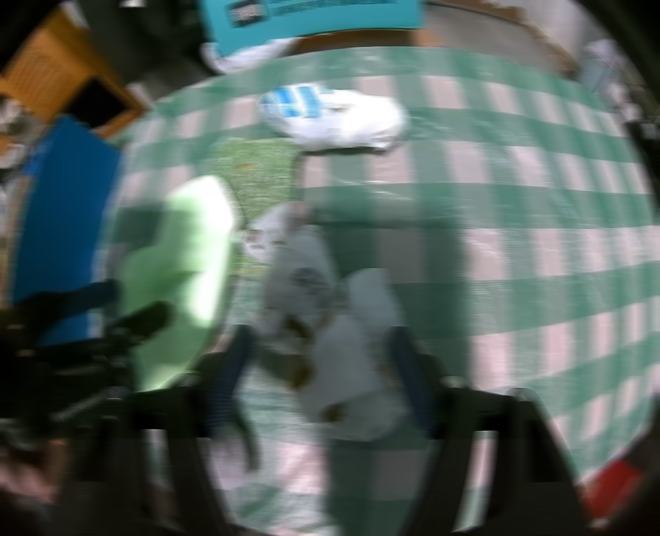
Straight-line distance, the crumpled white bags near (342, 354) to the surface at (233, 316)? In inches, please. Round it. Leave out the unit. 4
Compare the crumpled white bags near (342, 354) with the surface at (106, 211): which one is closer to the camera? crumpled white bags near (342, 354)
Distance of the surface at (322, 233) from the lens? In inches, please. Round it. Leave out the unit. 6
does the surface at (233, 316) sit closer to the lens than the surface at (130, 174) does yep
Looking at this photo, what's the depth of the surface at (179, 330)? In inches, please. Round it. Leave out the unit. 6
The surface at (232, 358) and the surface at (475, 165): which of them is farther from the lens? surface at (475, 165)
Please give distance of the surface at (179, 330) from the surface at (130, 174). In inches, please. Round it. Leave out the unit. 7
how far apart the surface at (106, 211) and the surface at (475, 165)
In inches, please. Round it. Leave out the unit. 14
